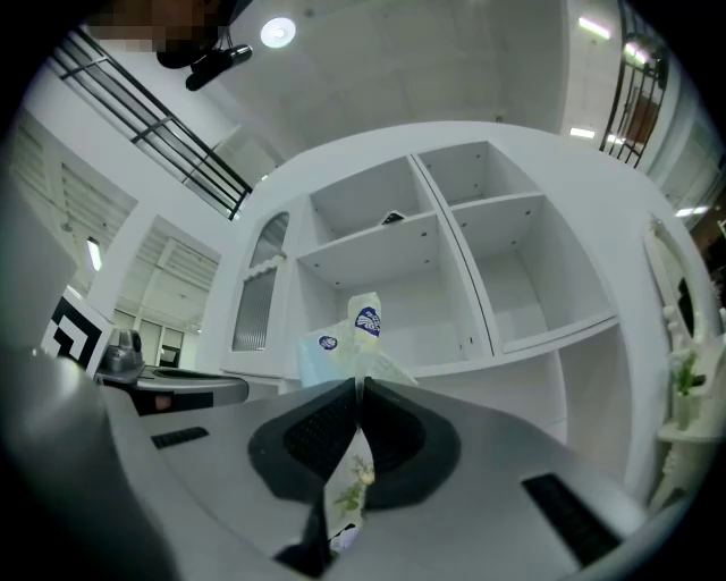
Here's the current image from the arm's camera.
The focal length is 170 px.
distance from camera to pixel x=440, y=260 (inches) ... 18
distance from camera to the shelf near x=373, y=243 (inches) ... 17
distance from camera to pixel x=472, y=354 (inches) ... 11
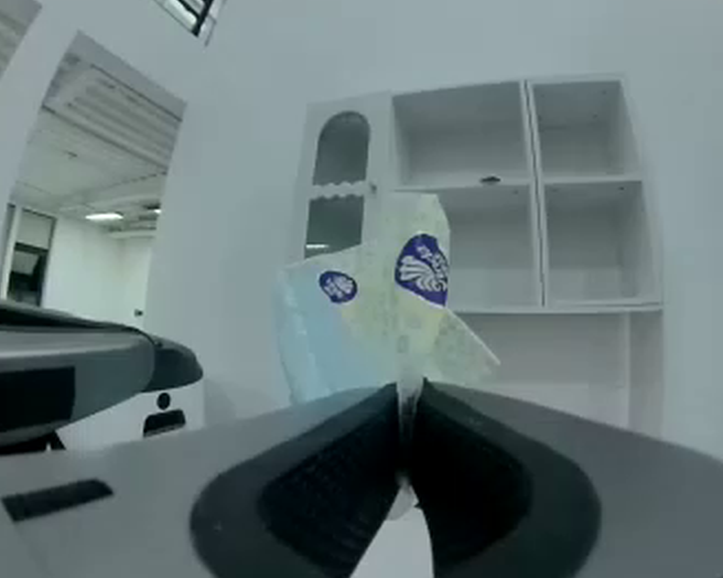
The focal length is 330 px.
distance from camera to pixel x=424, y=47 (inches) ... 43
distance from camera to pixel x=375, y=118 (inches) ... 35
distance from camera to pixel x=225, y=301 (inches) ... 54
